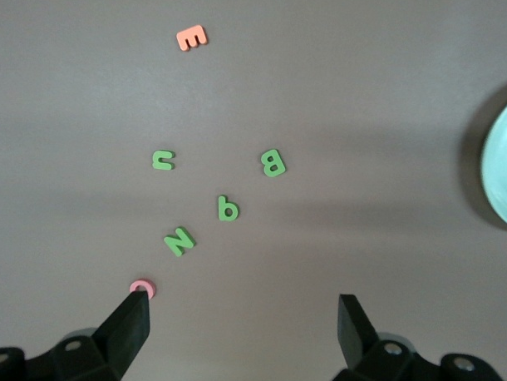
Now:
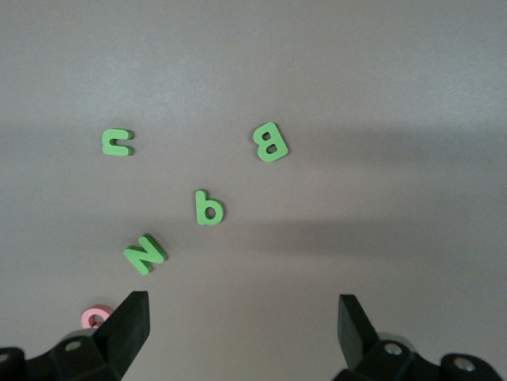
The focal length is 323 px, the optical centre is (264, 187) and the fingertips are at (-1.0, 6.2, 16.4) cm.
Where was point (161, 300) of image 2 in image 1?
[190, 275]
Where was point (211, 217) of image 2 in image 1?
[229, 215]
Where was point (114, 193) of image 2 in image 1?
[158, 196]
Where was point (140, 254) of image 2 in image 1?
[176, 240]
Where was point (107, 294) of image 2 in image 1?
[149, 270]
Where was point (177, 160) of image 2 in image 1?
[206, 174]
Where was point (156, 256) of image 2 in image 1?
[188, 242]
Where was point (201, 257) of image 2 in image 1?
[221, 244]
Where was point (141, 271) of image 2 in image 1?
[176, 253]
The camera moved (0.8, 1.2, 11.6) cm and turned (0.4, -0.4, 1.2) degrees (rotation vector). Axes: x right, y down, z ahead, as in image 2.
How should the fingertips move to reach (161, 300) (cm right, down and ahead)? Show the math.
Same point in image 1: (190, 275)
Lens distortion: small
Corrected for the turn = (190, 275) rotated by (-0.4, 0.4, -1.2) degrees = (194, 279)
Shift in x = 194 - 161 = 33 px
Pixels from centre = 194 - 264 = -70 px
Depth = (focal length · move right - pixels from centre · move ahead) / shift = (323 · 0.8 - (-70) · 11.6) / 33 = (258.4 - (-812)) / 33 = 1070.4 / 33 = 32.4 cm
Right of the camera = (x - centre x) · depth / focal length = (161 - 264) · 32.4 / 323 = -10.3 cm
Down from the camera = (y - centre y) · depth / focal length = (300 - 187) · 32.4 / 323 = 11.3 cm
From the fingertips = (right, down, depth) - fingertips = (-10.3, 11.3, 32.4) - (-1.0, 6.2, 16.4) = (-9.3, 5.1, 16.0) cm
Would the fingertips close on that exact spot? no
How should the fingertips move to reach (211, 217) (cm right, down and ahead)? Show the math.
Same point in image 1: (229, 215)
Lens distortion: small
Corrected for the turn = (229, 215) rotated by (-0.4, 0.4, -1.2) degrees = (232, 218)
Shift in x = 232 - 211 = 21 px
Pixels from centre = 232 - 264 = -32 px
Depth = (focal length · move right - pixels from centre · move ahead) / shift = (323 · 0.8 - (-32) · 11.6) / 21 = (258.4 - (-371.2)) / 21 = 629.6 / 21 = 30.0 cm
Right of the camera = (x - centre x) · depth / focal length = (211 - 264) · 30.0 / 323 = -4.9 cm
Down from the camera = (y - centre y) · depth / focal length = (217 - 187) · 30.0 / 323 = 2.8 cm
From the fingertips = (right, down, depth) - fingertips = (-4.9, 2.8, 30.0) - (-1.0, 6.2, 16.4) = (-3.9, -3.4, 13.6) cm
Would the fingertips close on that exact spot? no
